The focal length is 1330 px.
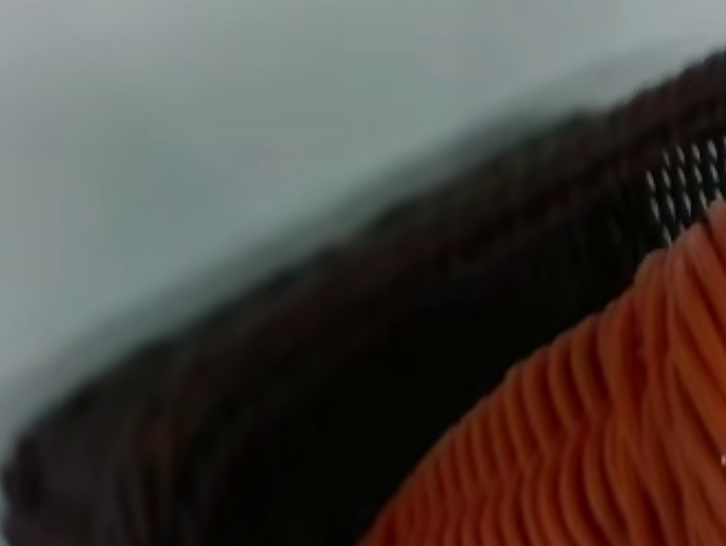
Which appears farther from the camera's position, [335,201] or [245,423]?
[335,201]

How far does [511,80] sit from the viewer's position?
16.71 inches

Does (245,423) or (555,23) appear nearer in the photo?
(245,423)

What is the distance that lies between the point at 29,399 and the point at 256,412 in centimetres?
7.2

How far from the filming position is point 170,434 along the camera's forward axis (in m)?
0.263

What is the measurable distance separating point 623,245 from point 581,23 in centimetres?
7.7

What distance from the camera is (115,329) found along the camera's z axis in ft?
1.088

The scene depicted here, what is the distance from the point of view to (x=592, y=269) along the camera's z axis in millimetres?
432

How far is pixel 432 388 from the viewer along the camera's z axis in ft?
1.286

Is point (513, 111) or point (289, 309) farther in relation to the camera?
point (513, 111)

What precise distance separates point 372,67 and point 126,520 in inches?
6.59

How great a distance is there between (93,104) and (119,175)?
1.9 centimetres

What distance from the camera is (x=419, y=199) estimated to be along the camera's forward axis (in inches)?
15.83

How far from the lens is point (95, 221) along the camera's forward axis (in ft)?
1.059

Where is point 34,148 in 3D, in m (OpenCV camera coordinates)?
(-0.076, -0.029, 0.308)

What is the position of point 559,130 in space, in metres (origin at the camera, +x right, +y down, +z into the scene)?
(0.066, -0.048, 0.446)

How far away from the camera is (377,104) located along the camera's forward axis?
15.11 inches

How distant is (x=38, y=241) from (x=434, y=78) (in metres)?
0.140

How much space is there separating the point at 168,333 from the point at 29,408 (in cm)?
4.2

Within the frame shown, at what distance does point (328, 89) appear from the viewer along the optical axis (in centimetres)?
37.0

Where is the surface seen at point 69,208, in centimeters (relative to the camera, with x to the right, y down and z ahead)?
(-7.0, -1.5, 31.7)
